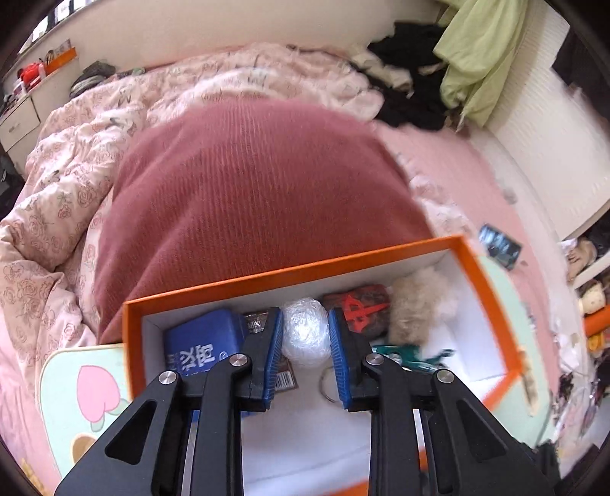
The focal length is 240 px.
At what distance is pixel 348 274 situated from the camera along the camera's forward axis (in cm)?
14.5

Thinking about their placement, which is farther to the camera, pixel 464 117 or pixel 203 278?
pixel 464 117

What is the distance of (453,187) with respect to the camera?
0.515 m

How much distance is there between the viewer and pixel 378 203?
0.539 ft

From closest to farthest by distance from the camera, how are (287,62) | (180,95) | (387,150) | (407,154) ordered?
1. (387,150)
2. (180,95)
3. (407,154)
4. (287,62)

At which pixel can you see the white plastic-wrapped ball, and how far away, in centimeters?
(305,332), 11.5 centimeters

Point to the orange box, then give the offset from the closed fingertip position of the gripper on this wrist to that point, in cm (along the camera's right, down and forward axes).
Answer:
[495,305], offset (14.7, 0.4, 0.2)

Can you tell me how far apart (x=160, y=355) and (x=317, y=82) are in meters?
0.750

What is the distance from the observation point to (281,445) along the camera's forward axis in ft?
0.396

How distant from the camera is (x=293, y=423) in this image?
0.429ft

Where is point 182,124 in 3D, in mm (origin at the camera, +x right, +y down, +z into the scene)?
(-128, -138, 195)

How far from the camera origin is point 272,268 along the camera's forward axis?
0.460ft

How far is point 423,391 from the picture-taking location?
6.1 centimetres

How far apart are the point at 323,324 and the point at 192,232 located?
93mm

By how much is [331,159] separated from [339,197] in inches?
1.14

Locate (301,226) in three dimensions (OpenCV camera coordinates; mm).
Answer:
(-2, -18, 145)

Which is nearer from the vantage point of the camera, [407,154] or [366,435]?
[366,435]

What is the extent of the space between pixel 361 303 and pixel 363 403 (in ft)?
0.312

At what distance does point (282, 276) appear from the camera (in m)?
0.124
